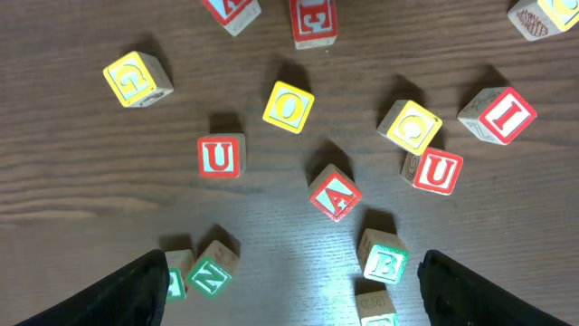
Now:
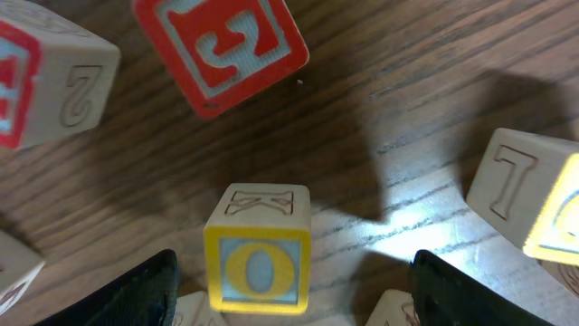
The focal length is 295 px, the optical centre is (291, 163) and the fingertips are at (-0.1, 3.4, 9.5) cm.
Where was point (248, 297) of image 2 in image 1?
[279, 119]
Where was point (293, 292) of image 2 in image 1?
[298, 122]
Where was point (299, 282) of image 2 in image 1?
[302, 118]
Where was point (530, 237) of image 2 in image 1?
[390, 129]
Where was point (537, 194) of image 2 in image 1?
[397, 115]
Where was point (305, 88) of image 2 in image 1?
[328, 54]
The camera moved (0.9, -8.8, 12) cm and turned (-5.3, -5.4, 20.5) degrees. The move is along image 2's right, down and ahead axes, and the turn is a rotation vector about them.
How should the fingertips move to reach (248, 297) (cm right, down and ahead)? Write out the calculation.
Match in image 1: (279, 119)
Lens distortion: small
Corrected for the turn = (279, 119) rotated by (5.3, 5.4, -20.5) degrees = (287, 94)
Shift in y = 94 - 297 = -203 px
Pixels from centre = 94 - 163 = -69 px
Depth = (focal length * move down - pixels from centre * move ahead) / shift = (295 * (-8.8) - (-69) * 12) / (-203) = (-2596 - (-828)) / (-203) = -1768 / (-203) = 8.7 cm
Right of the camera = (x - centre x) * depth / focal length = (248 - 291) * 8.7 / 295 = -1.3 cm
Down from the camera = (y - centre y) * depth / focal length = (297 - 163) * 8.7 / 295 = 4.0 cm
Offset = (right, down, depth) - fingertips = (-1.3, 4.0, 8.7) - (-0.1, 3.4, 9.5) = (-1.2, 0.6, -0.8) cm
Between the fingers? yes
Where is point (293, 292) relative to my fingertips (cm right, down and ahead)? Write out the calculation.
Match in image 1: (298, 122)
Lens distortion: small
Corrected for the turn = (298, 122) rotated by (5.3, 5.4, -20.5) degrees = (306, 89)
Shift in y = 89 - 292 = -203 px
Pixels from centre = 89 - 163 = -74 px
Depth = (focal length * move down - pixels from centre * move ahead) / shift = (295 * (-8.8) - (-74) * 12) / (-203) = (-2596 - (-888)) / (-203) = -1708 / (-203) = 8.4 cm
Right of the camera = (x - centre x) * depth / focal length = (293 - 291) * 8.4 / 295 = 0.1 cm
Down from the camera = (y - centre y) * depth / focal length = (292 - 163) * 8.4 / 295 = 3.7 cm
Offset = (right, down, depth) - fingertips = (0.1, 3.7, 8.4) - (-0.1, 3.4, 9.5) = (0.2, 0.3, -1.1) cm
Between the fingers? yes
